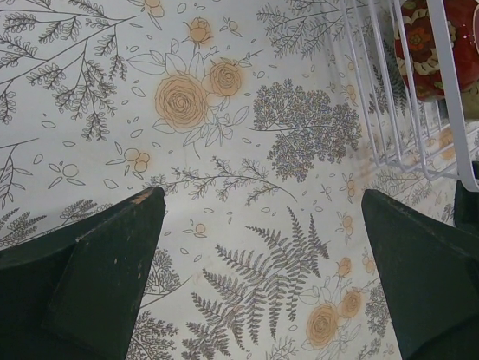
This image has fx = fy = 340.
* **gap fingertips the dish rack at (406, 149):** 29 cm
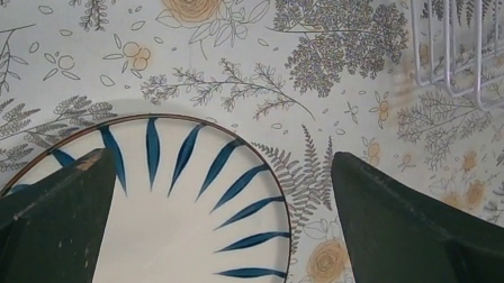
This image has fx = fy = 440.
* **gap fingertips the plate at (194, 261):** 16 cm
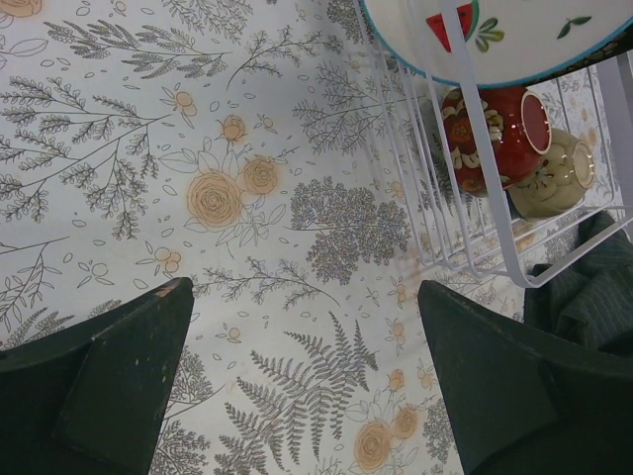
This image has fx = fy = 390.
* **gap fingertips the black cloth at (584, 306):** 42 cm
